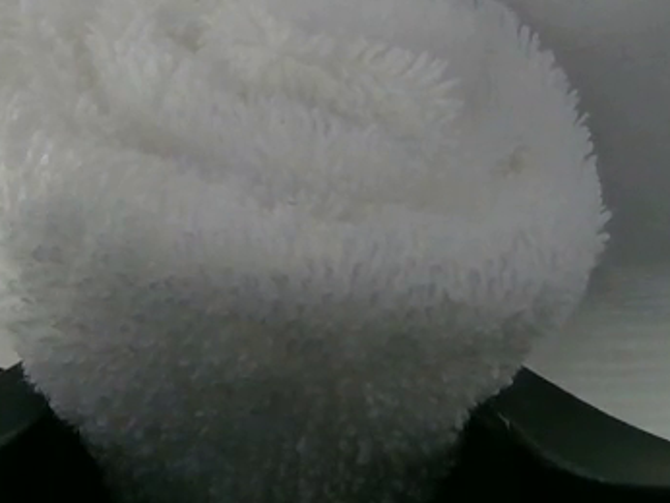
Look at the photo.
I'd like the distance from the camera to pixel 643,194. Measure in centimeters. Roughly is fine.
14 centimeters.
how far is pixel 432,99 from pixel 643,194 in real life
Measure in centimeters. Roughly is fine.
6 centimeters.
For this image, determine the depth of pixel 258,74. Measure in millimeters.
98 millimeters.
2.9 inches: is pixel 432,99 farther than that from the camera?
Yes.
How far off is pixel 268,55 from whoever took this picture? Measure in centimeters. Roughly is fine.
10 centimeters.
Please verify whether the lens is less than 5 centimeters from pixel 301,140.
No.
